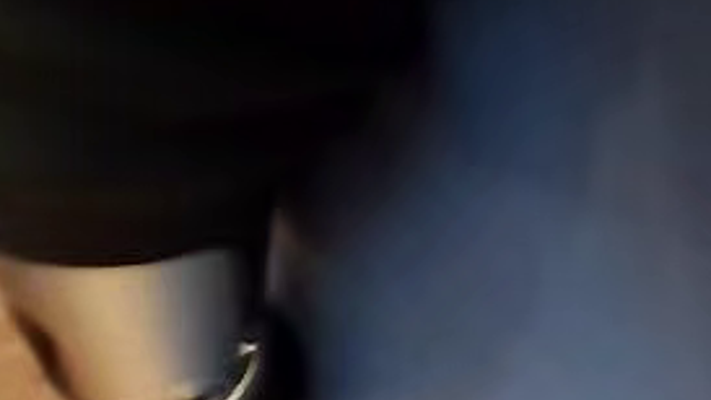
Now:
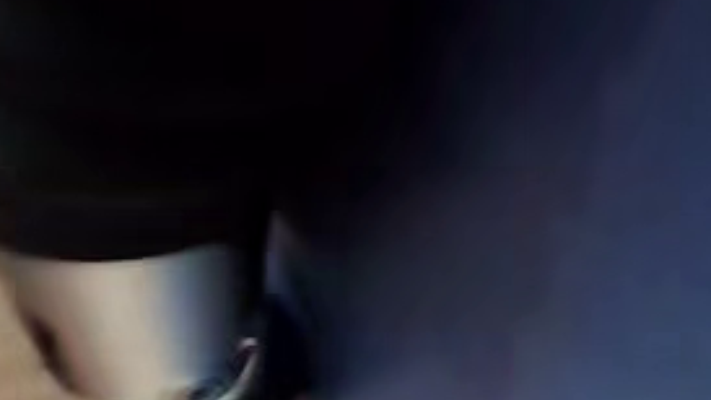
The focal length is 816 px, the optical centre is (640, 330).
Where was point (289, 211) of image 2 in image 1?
on the gripper
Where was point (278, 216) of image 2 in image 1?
on the gripper
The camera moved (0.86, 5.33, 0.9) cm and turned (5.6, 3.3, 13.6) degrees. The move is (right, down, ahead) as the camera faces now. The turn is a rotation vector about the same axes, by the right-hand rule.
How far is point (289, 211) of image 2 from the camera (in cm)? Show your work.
In image 1: it moves with the camera, so can't triangulate
Depth ≈ 9.2 cm
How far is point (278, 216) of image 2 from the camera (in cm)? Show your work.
In image 1: it moves with the camera, so can't triangulate
Depth ≈ 9.4 cm
